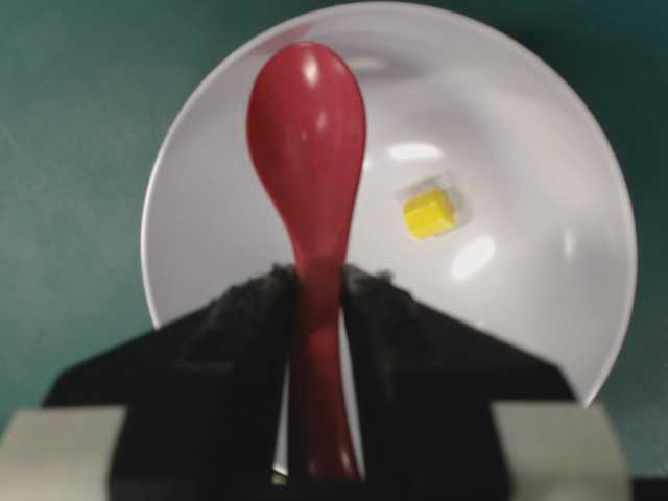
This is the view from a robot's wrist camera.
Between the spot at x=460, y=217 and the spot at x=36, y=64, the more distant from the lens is the spot at x=36, y=64.
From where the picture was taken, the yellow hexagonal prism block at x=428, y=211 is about 24.9 centimetres away.
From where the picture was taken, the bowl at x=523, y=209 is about 24.1 centimetres away.
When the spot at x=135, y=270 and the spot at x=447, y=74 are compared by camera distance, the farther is the spot at x=135, y=270.
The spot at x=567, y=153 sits 20.9 centimetres from the camera.
